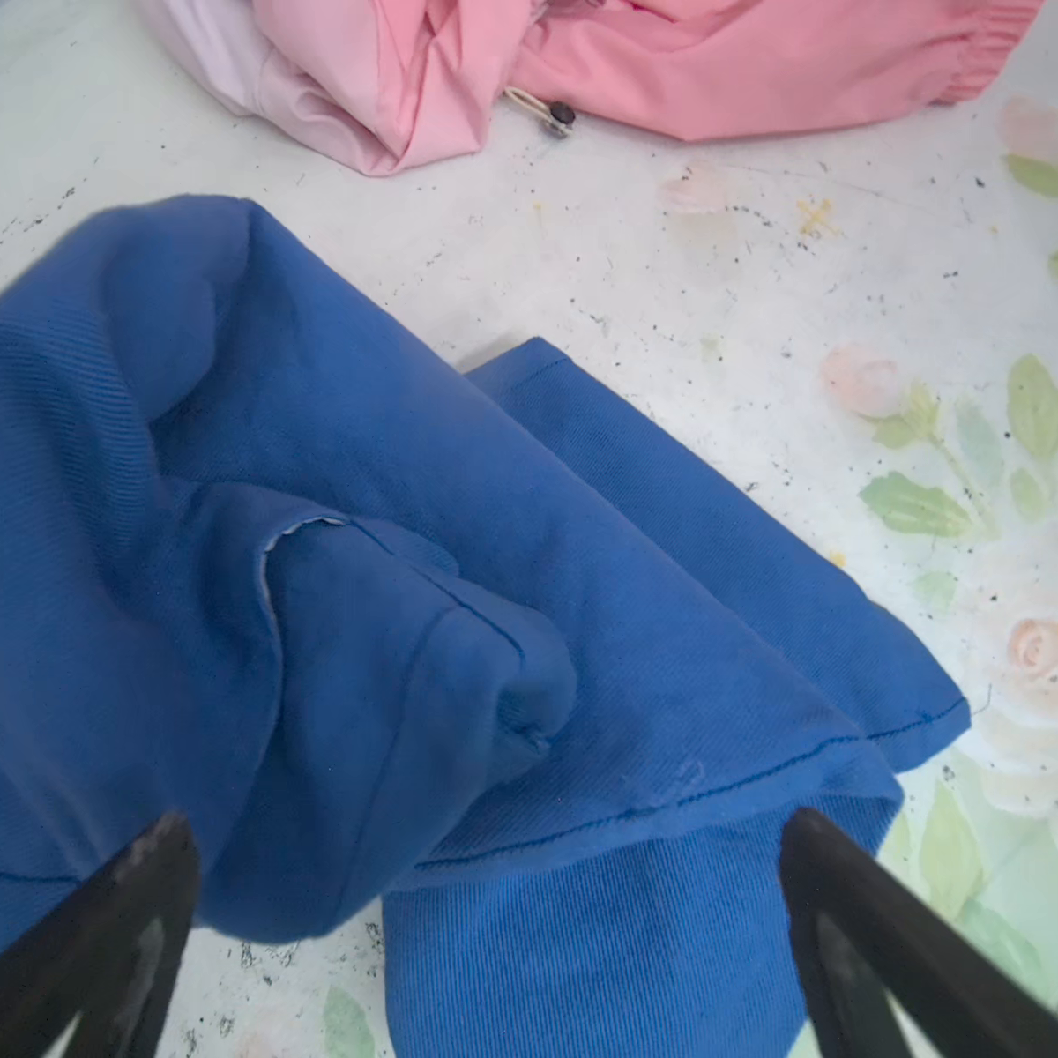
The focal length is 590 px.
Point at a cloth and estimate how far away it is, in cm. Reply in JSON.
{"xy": [380, 78], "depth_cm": 28.3}
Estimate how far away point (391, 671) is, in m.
0.130
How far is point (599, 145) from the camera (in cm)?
32.8
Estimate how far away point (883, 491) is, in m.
0.287
